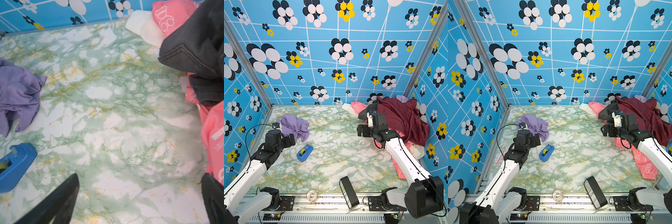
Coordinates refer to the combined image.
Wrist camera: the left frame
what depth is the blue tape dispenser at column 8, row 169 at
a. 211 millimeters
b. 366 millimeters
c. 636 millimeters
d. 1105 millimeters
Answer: b
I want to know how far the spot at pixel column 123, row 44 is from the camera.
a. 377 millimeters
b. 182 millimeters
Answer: a
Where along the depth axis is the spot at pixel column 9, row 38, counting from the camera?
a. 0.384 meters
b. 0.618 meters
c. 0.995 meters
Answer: b
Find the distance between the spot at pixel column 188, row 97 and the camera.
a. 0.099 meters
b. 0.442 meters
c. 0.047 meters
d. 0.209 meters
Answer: d
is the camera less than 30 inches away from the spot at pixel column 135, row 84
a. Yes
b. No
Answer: a
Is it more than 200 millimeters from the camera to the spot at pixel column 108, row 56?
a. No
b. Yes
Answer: b
